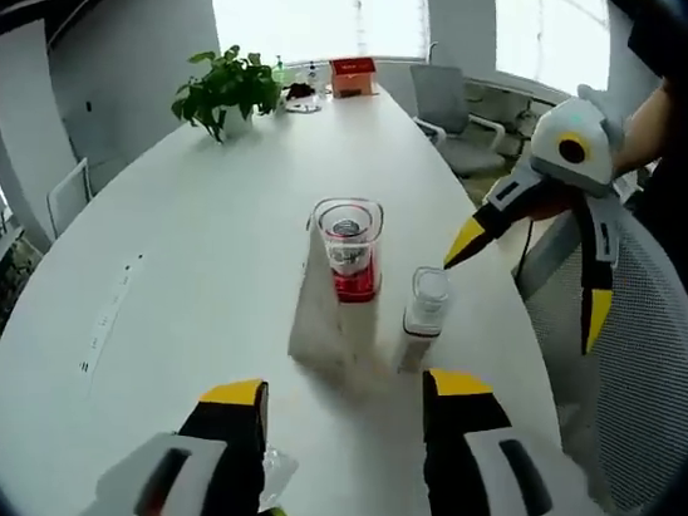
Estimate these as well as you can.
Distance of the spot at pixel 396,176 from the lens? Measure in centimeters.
50.2

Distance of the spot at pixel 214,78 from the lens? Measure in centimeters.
60.7

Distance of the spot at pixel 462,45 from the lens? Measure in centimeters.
158.4

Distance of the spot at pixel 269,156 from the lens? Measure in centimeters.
62.6

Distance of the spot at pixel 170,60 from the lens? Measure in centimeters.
153.4

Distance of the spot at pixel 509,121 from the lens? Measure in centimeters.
181.6

